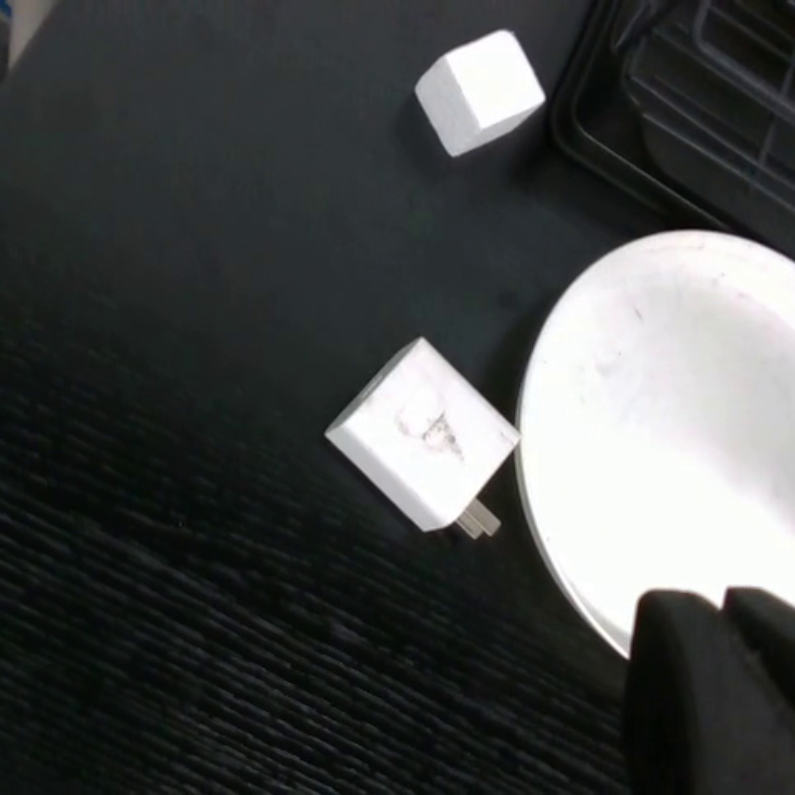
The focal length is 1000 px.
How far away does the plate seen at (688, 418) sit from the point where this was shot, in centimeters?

~42.6 centimeters.

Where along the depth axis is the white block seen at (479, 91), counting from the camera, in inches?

~16.0 inches.

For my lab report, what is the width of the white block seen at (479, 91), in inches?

~1.8 inches.

